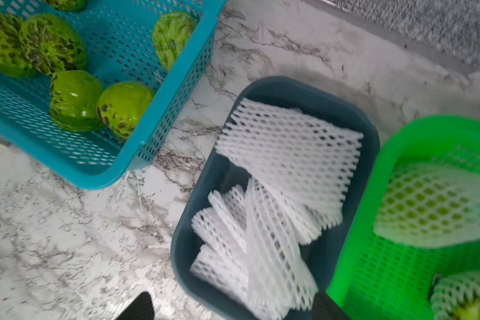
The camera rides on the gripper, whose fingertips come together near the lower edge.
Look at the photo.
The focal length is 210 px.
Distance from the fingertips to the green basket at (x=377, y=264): 24.7 centimetres.
